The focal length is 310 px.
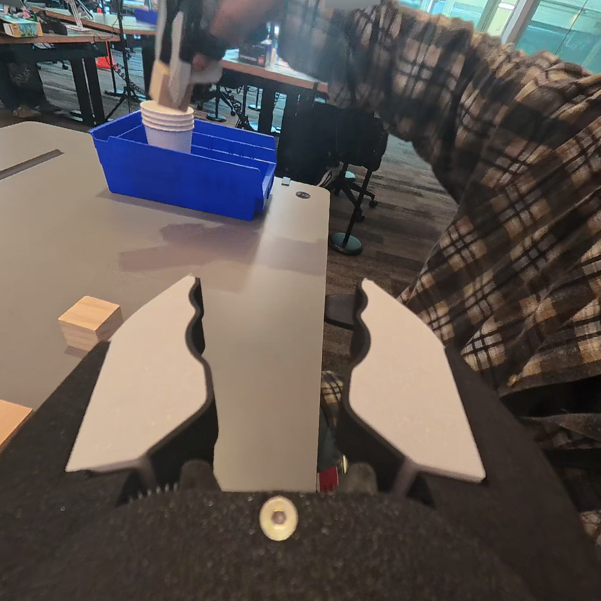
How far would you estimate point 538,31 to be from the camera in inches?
116.67

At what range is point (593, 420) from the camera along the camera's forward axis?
0.790 ft

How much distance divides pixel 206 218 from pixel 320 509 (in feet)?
1.853

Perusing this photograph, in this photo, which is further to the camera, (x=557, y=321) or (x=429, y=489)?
(x=557, y=321)

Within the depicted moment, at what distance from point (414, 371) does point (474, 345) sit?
31.9 centimetres

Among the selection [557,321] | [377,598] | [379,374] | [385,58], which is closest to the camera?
[377,598]

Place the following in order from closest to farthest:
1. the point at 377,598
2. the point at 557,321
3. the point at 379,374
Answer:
the point at 377,598
the point at 379,374
the point at 557,321

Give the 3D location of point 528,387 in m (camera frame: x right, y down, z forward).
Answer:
(0.196, 0.076, 0.284)

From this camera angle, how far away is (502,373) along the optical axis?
31.7cm

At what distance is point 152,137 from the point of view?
0.530m

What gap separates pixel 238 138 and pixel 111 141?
0.266 m

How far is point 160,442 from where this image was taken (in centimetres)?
6.1

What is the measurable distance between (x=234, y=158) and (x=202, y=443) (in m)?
0.720

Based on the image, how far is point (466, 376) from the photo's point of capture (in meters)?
0.083

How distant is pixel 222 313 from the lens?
0.388 meters

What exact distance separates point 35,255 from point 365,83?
1.549ft

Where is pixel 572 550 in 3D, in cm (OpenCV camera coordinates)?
(4.3, 4.0, 5.2)

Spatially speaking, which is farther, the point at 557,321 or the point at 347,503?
the point at 557,321

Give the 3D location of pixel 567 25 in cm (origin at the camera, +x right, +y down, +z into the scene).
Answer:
(214.9, -223.5, 271.5)

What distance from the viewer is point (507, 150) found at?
1.193 feet

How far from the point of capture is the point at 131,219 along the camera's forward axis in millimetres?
504

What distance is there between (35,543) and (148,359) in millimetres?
41

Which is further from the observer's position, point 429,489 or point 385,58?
point 385,58
